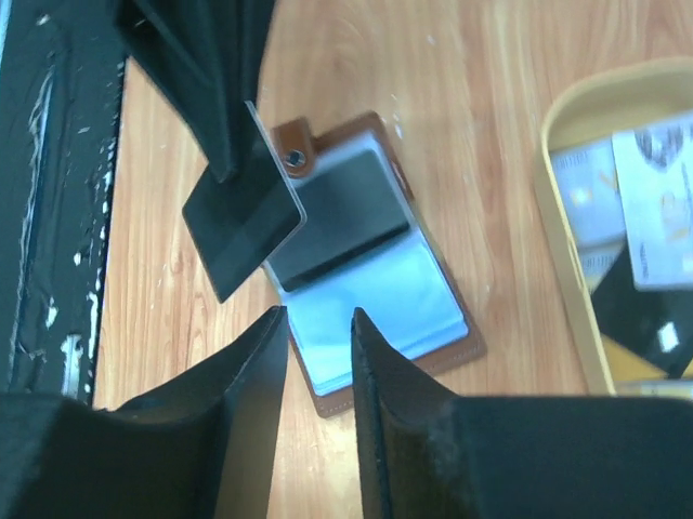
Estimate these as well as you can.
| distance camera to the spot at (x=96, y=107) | 360 millimetres. |
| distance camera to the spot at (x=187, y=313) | 306 millimetres. |
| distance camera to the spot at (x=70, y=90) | 367 millimetres. |
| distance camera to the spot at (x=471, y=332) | 266 millimetres. |
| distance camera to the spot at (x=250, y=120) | 176 millimetres. |
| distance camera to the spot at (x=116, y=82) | 362 millimetres. |
